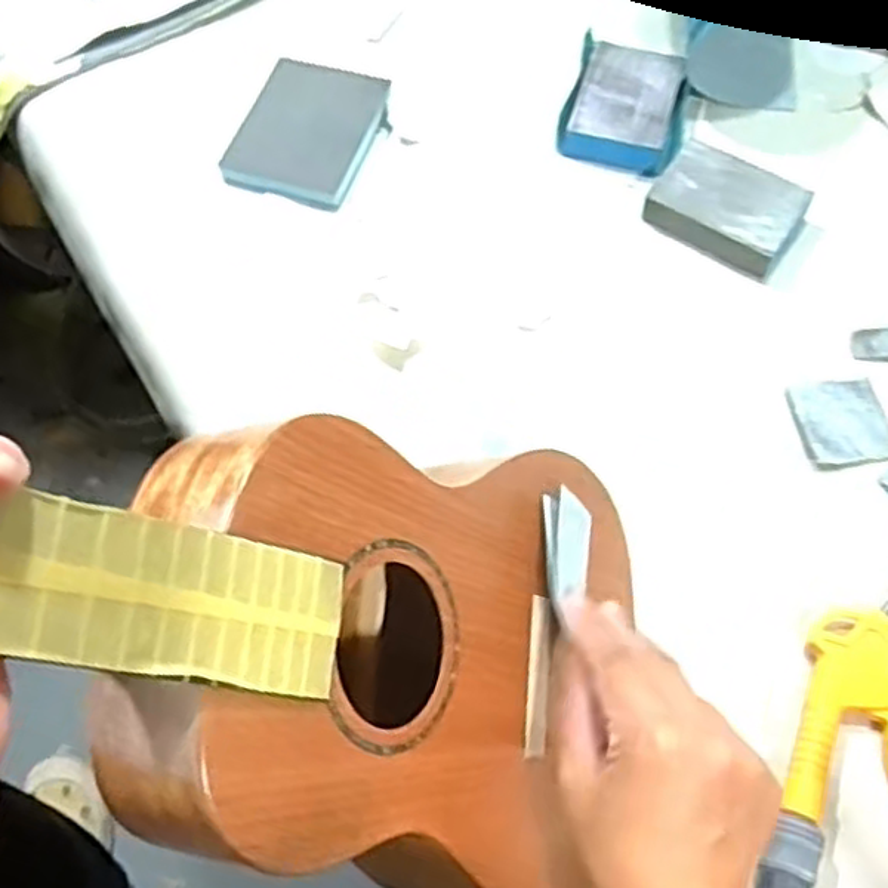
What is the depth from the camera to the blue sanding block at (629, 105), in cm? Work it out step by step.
Edge pixels: (642, 49), (609, 169)
Physical size parallel to the image plane ≈ 9.4 cm
Size in pixels = sqrt((642 - 609)^2 + (169 - 49)^2) = 124 px
Focal length ≈ 920 px
Depth = focal length * physical size / size in pixels = 920 * 9.4 / 124 = 69.7 cm
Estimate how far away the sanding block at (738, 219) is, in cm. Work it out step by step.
Edge pixels: (660, 175), (794, 242)
Physical size parallel to the image plane ≈ 10.6 cm
Size in pixels = sqrt((794 - 660)^2 + (242 - 175)^2) = 150 px
Depth = focal length * physical size / size in pixels = 920 * 10.6 / 150 = 65.0 cm
